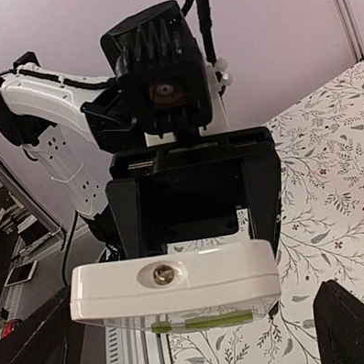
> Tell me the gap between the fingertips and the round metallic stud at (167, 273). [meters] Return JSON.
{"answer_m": 0.032}
